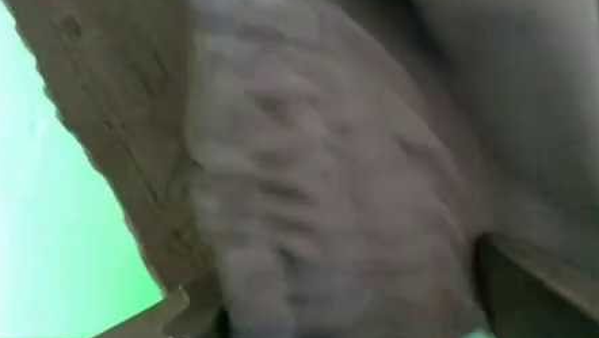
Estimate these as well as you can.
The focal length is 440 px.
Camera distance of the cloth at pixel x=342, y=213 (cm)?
9.4 centimeters

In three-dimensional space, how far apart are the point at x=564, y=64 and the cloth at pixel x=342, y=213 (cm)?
5.7 centimeters

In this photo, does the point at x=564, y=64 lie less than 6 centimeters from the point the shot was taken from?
No

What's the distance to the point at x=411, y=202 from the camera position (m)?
0.097 meters

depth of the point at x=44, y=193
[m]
0.130 meters

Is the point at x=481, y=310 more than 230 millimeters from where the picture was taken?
No

